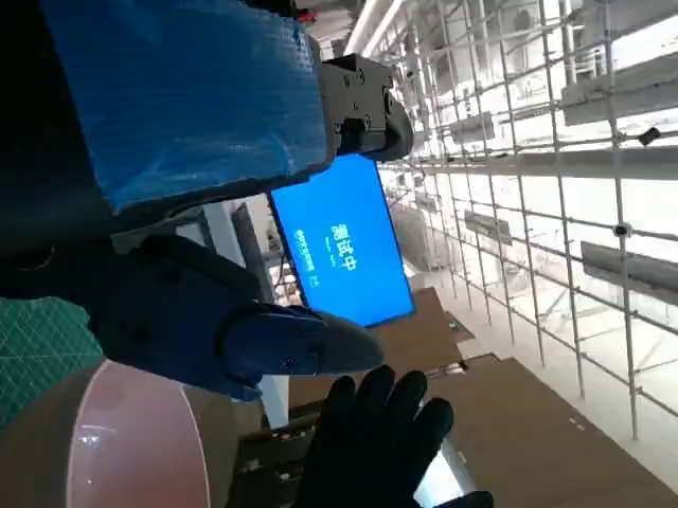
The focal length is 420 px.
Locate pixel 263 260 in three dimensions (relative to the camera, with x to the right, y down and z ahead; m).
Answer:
(-0.230, 0.013, 1.288)

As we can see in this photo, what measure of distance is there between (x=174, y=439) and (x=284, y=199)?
102.4 cm

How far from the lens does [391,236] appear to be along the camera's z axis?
4.591 ft

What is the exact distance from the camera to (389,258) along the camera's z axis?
55.28 inches

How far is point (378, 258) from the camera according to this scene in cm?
139.5

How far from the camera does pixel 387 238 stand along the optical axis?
1398 millimetres

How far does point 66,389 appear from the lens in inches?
9.19

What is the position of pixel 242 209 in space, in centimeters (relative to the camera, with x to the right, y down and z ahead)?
(-27.7, -13.8, 120.7)

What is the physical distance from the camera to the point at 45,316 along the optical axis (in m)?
0.35

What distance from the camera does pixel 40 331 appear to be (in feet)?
1.09

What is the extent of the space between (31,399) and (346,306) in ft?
3.61

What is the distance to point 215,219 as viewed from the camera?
1.06 metres

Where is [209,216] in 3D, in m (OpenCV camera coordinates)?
(-0.328, -0.103, 1.061)

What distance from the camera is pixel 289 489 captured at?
277.2 centimetres
